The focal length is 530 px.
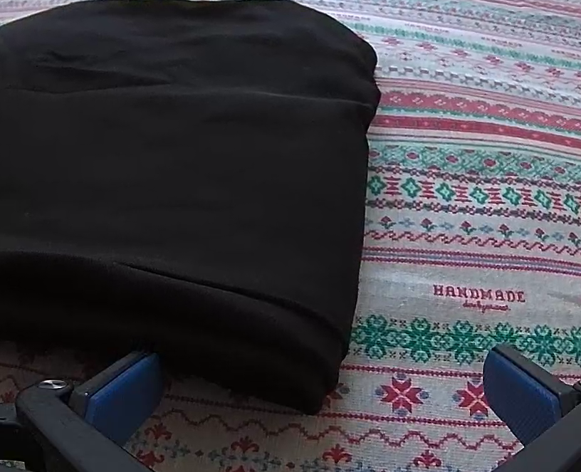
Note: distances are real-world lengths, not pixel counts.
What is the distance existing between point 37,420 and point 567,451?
0.08 metres

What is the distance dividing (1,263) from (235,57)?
18.3cm

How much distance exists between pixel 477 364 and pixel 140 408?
0.412 feet

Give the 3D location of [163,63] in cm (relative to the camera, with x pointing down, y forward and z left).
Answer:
(-9.7, 28.2, 7.3)

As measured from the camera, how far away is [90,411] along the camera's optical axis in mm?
89

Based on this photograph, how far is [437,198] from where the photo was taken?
249mm

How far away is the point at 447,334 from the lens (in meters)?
0.19

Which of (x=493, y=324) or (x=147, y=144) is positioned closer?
(x=493, y=324)

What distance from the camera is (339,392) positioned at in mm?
175

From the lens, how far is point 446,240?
226 mm

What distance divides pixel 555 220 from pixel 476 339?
0.09 metres

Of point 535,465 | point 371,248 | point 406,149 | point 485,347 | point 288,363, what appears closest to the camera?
point 535,465

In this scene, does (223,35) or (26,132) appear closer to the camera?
(26,132)

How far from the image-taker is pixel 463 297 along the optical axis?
0.20 metres

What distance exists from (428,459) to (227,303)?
0.269 ft

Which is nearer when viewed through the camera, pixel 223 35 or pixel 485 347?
pixel 485 347

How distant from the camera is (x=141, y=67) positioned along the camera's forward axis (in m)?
0.28

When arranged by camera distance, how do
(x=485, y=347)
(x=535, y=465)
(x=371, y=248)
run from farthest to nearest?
(x=371, y=248) > (x=485, y=347) > (x=535, y=465)

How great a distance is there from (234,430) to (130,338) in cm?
4.5

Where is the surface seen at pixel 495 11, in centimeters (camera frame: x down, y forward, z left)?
(-23.0, 47.4, -20.6)

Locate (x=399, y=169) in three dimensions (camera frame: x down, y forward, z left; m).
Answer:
(-0.034, 0.265, -0.056)

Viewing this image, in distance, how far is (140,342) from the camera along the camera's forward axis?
15.7 cm

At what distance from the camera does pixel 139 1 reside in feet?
1.14
